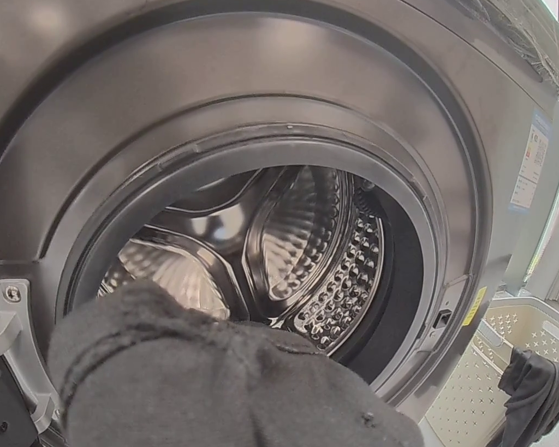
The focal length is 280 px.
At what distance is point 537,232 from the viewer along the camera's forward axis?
139.5cm

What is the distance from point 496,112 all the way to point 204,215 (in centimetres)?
39.0

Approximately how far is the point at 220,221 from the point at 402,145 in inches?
12.80

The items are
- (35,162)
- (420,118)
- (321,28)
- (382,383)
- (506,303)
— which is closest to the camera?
(35,162)

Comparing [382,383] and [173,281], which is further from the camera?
[173,281]

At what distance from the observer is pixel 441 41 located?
157mm

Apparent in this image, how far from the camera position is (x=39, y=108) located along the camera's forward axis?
105 mm

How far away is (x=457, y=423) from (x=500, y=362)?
0.723ft

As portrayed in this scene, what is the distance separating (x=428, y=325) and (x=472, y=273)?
0.075m

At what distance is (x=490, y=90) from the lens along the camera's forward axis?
18.6 cm

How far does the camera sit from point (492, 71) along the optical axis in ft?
0.591

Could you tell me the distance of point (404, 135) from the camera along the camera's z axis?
0.185m

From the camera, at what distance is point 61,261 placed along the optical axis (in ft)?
0.434

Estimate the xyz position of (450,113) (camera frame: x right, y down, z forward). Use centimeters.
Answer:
(12.5, -8.4, 18.5)

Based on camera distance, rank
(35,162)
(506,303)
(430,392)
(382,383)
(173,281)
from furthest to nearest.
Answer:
(506,303) > (173,281) > (430,392) > (382,383) > (35,162)

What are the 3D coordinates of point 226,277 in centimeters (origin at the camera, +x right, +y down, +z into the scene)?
(-9.5, 9.6, 49.4)

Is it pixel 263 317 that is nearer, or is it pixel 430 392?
pixel 430 392

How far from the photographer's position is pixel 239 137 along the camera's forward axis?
146mm

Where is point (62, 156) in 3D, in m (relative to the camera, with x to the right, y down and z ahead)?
(-0.107, -0.036, 0.119)

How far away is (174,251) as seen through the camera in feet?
1.484

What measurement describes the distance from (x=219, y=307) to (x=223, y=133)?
435 millimetres

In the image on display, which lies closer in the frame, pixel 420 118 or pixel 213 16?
pixel 213 16

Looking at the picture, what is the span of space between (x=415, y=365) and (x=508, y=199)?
21.9 cm
